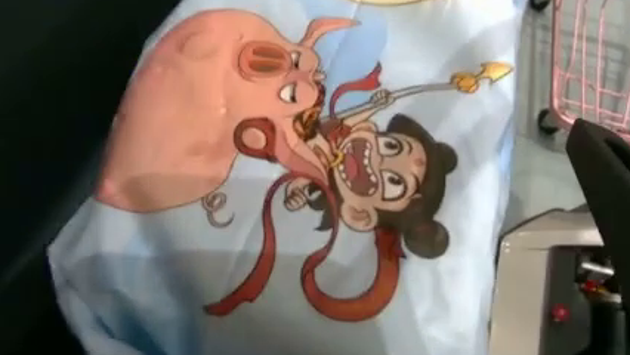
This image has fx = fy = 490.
camera-nearest of the surface at [92, 130] and the surface at [547, 191] ... surface at [92, 130]
the surface at [612, 167]-the surface at [380, 280] closer to camera ... surface at [380, 280]
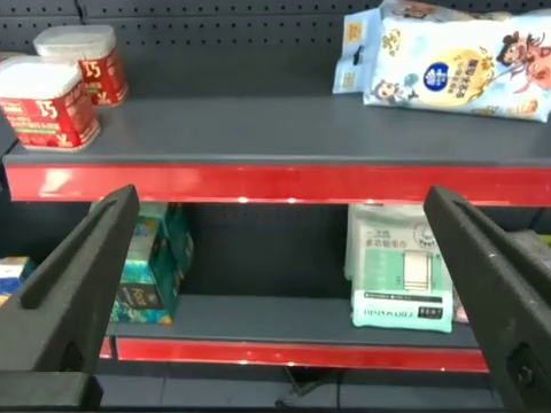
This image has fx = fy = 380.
camera-nearest of the surface at [494, 306] and the surface at [184, 87] ... surface at [494, 306]
the surface at [41, 176]-the surface at [302, 259] closer to camera ... surface at [41, 176]
